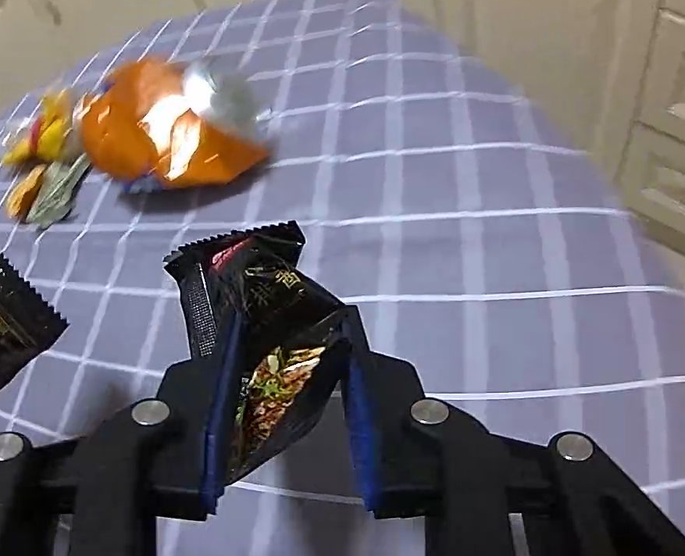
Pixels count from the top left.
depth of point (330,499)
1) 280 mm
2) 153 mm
2)
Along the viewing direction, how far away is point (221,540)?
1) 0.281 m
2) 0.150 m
2)
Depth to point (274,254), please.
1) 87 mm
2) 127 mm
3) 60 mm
2)
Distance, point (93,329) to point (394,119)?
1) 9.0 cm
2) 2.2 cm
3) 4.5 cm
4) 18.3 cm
4)
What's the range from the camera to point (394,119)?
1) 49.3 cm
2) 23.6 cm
2)
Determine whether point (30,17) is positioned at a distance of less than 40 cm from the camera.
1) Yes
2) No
2)
